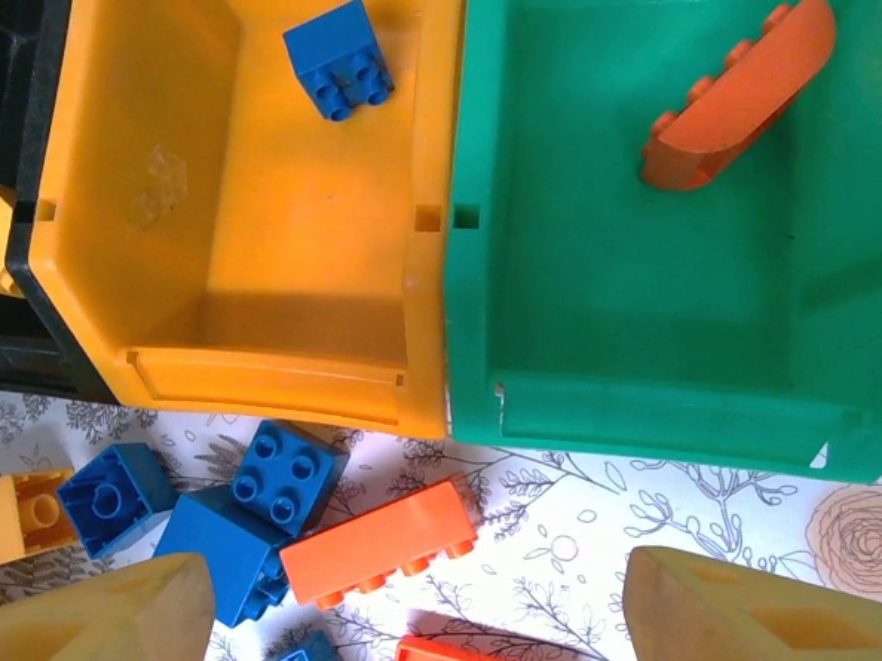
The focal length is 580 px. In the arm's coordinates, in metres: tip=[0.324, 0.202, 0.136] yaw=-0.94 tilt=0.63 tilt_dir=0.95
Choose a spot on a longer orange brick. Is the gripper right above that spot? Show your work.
Longer orange brick: pixel (409, 531)
Where the gripper would land: (484, 507)
Offset right in the image ≈ -0.022 m
Offset up in the image ≈ -0.006 m
Image right, in the arm's axes = (cos(yaw), sin(yaw)) = (cos(-0.94), sin(-0.94)) = (0.590, -0.808)
Image up, in the arm's axes = (-sin(yaw), cos(yaw)) = (0.808, 0.590)
Move = offset right × image right + offset up × image up = -0.022 × (0.590, -0.808) + (-0.006) × (0.808, 0.590) = (-0.018, 0.014) m
New position = tip + move = (0.324, 0.202) + (-0.018, 0.014) = (0.306, 0.216) m
Distance to move = √((-0.018)² + 0.014²) = 0.023 m
Lined up (within 0.02 m)? 0.023 ≥ 0.02, so no
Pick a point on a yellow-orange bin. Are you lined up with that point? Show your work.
Yellow-orange bin: pixel (236, 248)
Where the gripper would land: (484, 507)
Offset right in the image ≈ -0.098 m
Offset up in the image ≈ 0.101 m
Image right, in the arm's axes = (cos(yaw), sin(yaw)) = (cos(-0.94), sin(-0.94)) = (0.590, -0.808)
Image up, in the arm's axes = (-sin(yaw), cos(yaw)) = (0.808, 0.590)
Move = offset right × image right + offset up × image up = -0.098 × (0.590, -0.808) + 0.101 × (0.808, 0.590) = (0.024, 0.139) m
New position = tip + move = (0.324, 0.202) + (0.024, 0.139) = (0.348, 0.341) m
Distance to move = √(0.024² + 0.139²) = 0.141 m
Lined up (within 0.02 m)? 0.141 ≥ 0.02, so no
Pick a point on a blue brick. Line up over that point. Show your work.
Blue brick: pixel (336, 55)
Where the gripper would land: (484, 507)
Offset right in the image ≈ -0.044 m
Offset up in the image ≈ 0.157 m
Image right, in the arm's axes = (cos(yaw), sin(yaw)) = (cos(-0.94), sin(-0.94)) = (0.590, -0.808)
Image up, in the arm's axes = (-sin(yaw), cos(yaw)) = (0.808, 0.590)
Move = offset right × image right + offset up × image up = -0.044 × (0.590, -0.808) + 0.157 × (0.808, 0.590) = (0.101, 0.128) m
New position = tip + move = (0.324, 0.202) + (0.101, 0.128) = (0.425, 0.330) m
Distance to move = √(0.101² + 0.128²) = 0.163 m
Already lined up (within 0.02 m)? 0.163 ≥ 0.02, so no
